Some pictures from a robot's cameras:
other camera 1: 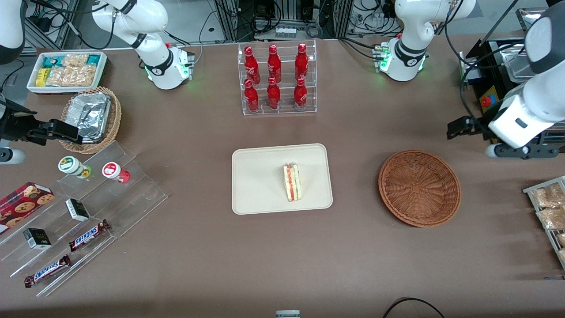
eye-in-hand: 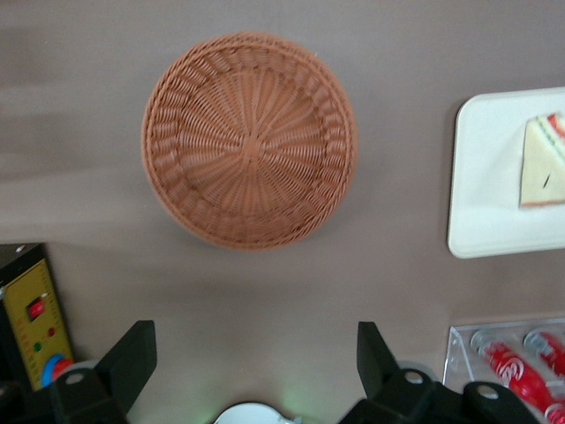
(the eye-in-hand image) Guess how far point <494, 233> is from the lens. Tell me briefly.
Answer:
Roughly 59 cm.
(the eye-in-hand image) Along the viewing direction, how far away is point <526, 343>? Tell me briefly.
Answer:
Looks like 65 cm.
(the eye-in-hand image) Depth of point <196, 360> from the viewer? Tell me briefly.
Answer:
Depth: 64 cm.
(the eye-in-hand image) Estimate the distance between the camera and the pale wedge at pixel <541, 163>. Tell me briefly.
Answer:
It's roughly 52 cm from the lens.
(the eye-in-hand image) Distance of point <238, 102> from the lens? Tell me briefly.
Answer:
It's roughly 48 cm from the lens.
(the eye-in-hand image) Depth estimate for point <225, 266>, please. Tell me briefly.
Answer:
Its depth is about 58 cm.
